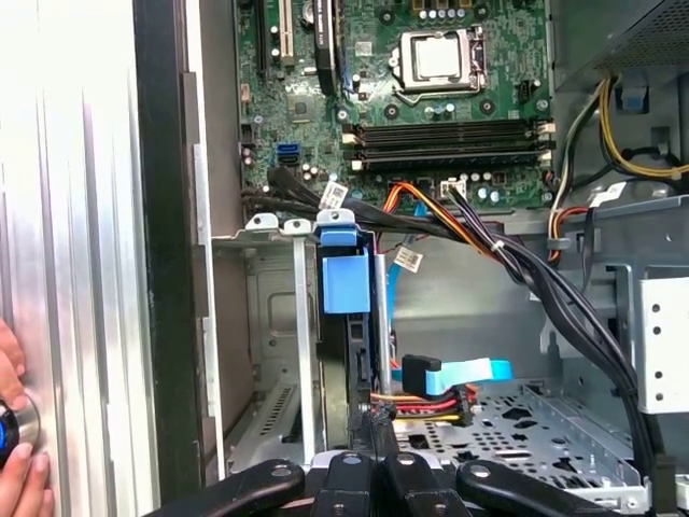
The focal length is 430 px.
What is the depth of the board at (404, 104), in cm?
33.8
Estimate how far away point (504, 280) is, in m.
0.35
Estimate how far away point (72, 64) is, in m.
0.35
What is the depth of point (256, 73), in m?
0.33
